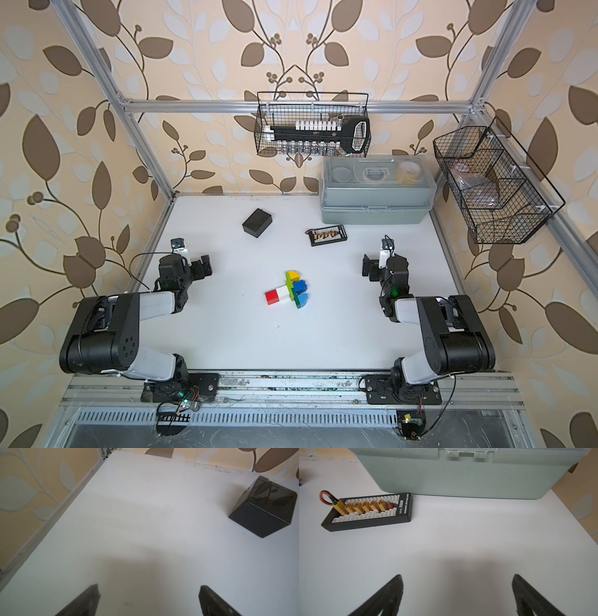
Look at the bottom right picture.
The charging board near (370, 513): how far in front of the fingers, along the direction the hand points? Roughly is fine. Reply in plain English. 5in more.
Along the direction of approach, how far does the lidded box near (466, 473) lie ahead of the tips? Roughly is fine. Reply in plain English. Something like 6in.
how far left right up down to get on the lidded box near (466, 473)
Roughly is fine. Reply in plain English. Go 1in to the right and 3in up.
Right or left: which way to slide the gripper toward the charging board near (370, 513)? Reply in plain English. Left, I think.
